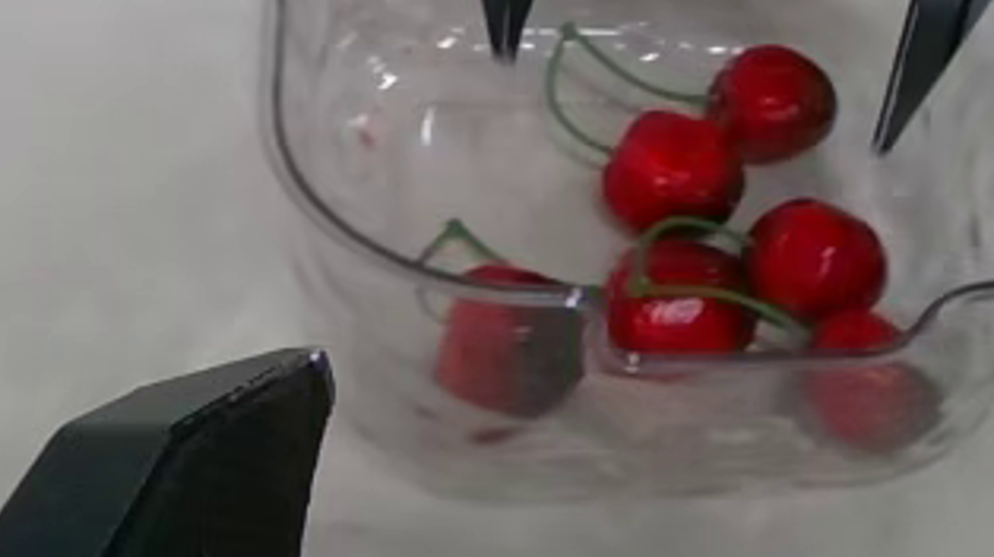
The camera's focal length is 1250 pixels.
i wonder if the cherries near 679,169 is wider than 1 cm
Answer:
yes
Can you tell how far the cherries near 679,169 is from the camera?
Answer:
28 cm
